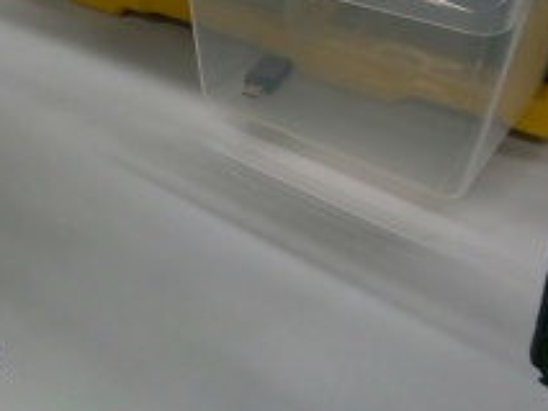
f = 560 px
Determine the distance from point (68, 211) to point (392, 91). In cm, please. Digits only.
13.5
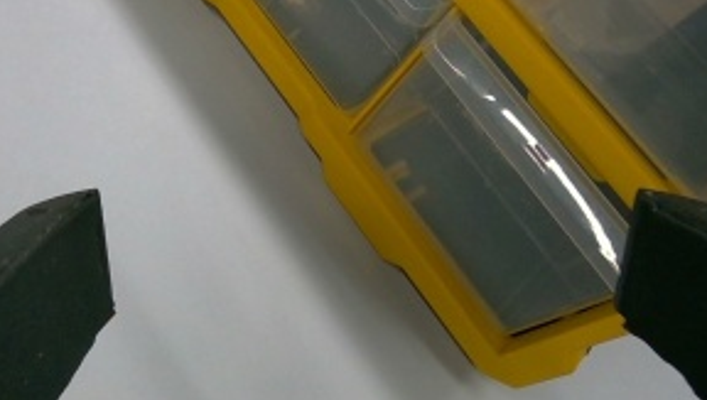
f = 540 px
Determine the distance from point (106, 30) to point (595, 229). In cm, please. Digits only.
22.4
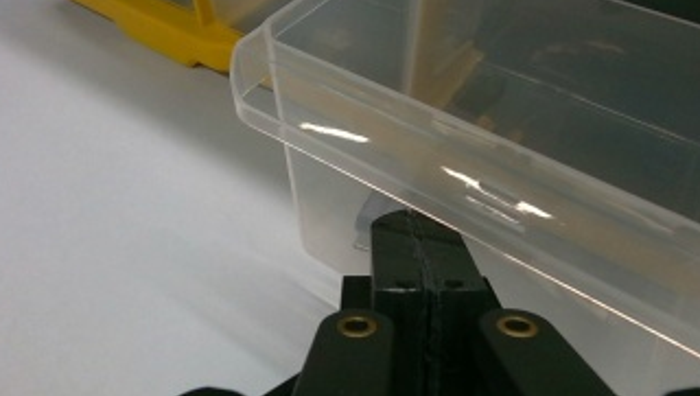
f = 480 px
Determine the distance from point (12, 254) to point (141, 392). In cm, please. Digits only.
8.3
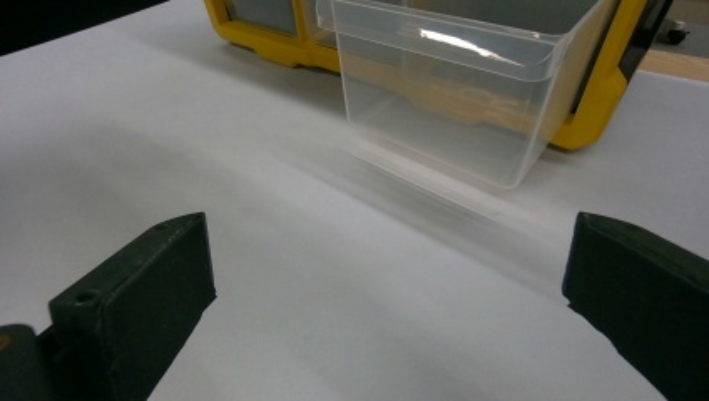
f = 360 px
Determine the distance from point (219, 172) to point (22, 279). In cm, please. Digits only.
12.2
